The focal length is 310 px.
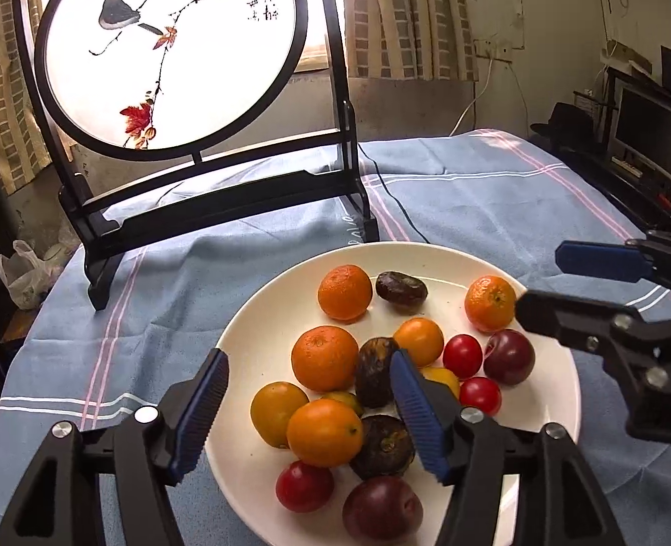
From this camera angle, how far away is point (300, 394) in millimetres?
169

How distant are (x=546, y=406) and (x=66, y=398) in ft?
1.314

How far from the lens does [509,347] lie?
0.173 meters

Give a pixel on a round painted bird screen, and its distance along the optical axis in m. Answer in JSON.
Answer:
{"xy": [173, 43], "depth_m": 0.211}

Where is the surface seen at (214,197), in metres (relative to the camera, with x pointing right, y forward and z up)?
(-0.140, 0.333, 0.090)

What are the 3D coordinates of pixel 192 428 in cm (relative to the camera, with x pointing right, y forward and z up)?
(-4.0, 7.4, -4.5)

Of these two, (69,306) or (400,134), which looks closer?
(69,306)

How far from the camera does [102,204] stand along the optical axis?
283mm

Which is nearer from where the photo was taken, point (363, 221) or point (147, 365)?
point (147, 365)

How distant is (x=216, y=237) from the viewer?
358mm

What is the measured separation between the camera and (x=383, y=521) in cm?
10.5

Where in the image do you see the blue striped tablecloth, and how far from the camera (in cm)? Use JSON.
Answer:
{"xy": [488, 209], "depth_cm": 36.9}

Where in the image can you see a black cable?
[405,214]

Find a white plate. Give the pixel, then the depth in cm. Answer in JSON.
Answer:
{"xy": [262, 309], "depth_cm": 23.3}

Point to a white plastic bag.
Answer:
(26, 274)

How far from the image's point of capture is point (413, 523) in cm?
10.8

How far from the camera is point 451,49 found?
0.698 metres

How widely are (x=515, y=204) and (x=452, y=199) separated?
97mm

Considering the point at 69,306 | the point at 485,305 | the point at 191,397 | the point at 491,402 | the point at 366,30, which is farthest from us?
the point at 366,30

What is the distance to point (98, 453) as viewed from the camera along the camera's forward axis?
5.5 cm

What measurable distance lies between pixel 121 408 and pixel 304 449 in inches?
6.02

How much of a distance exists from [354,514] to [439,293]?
19.0 cm
